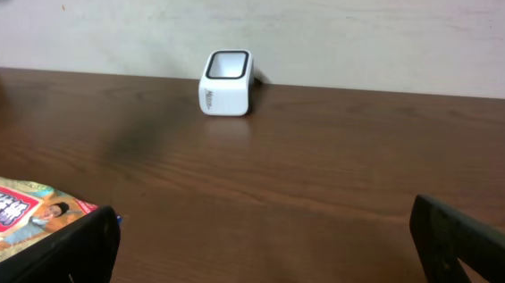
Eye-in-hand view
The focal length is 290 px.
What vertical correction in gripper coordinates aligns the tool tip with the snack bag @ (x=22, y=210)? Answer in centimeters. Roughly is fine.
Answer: 13 cm down
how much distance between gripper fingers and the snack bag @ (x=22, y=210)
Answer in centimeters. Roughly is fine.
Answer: ~32 cm
